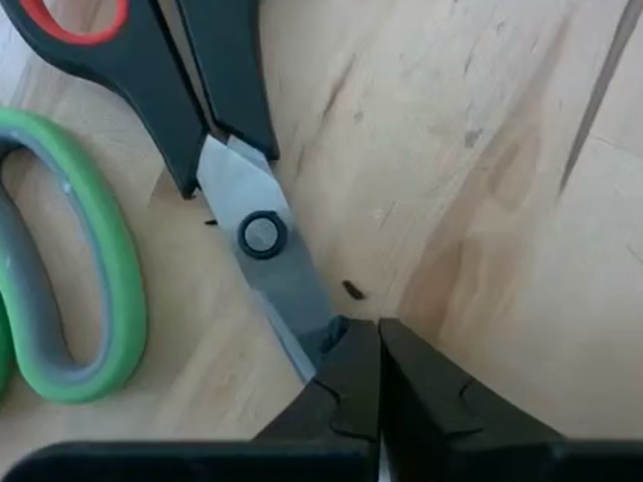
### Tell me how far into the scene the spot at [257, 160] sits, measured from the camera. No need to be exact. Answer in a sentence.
The z-distance from the camera to the spot at [257, 160] is 98mm.

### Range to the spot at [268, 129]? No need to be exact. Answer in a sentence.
The spot at [268, 129] sits 97mm from the camera.

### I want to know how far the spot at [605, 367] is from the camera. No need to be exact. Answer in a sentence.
The estimated depth of the spot at [605, 367] from the camera is 94mm.

